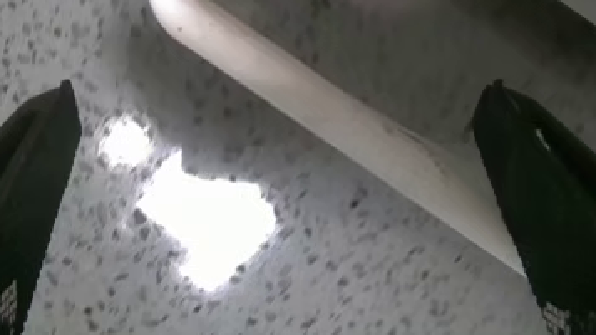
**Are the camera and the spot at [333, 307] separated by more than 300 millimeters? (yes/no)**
no

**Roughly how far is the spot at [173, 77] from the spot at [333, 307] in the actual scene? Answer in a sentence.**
The distance from the spot at [173, 77] to the spot at [333, 307] is 83 millimeters.

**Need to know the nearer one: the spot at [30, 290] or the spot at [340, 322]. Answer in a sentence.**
Depth-wise, of the spot at [30, 290] and the spot at [340, 322], the nearer is the spot at [30, 290].

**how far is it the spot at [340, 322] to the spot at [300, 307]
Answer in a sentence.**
The distance from the spot at [340, 322] to the spot at [300, 307] is 13 millimeters.

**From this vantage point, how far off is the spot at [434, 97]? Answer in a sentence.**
Looking through the camera, the spot at [434, 97] is about 149 millimeters away.

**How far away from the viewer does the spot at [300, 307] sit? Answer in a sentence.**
From where the picture was taken, the spot at [300, 307] is about 168 millimeters away.

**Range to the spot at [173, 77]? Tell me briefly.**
The depth of the spot at [173, 77] is 147 millimeters.

